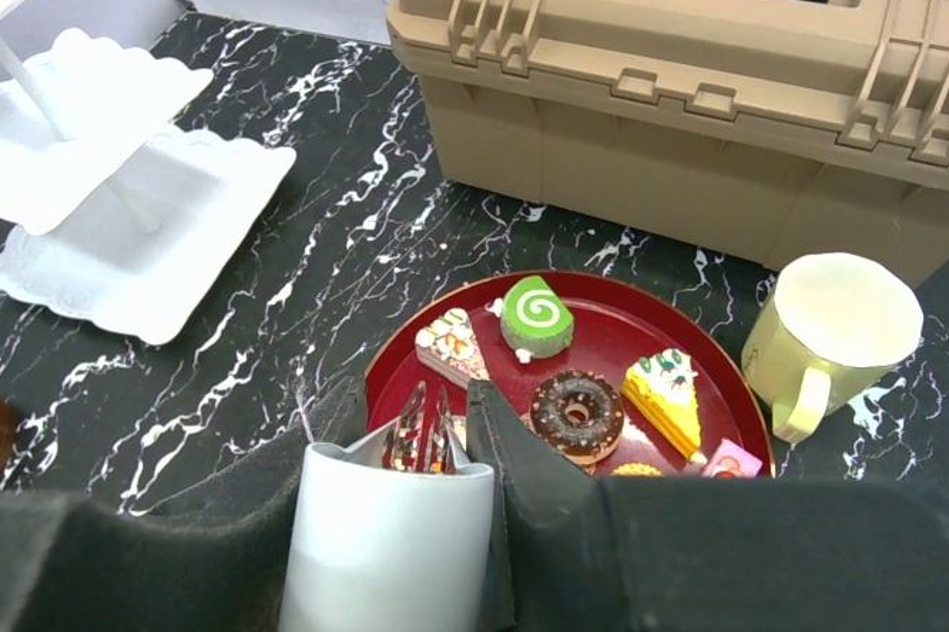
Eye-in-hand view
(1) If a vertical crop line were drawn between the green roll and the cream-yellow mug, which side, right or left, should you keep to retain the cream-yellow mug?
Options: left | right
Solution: right
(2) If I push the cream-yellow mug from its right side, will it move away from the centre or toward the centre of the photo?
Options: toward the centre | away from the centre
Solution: toward the centre
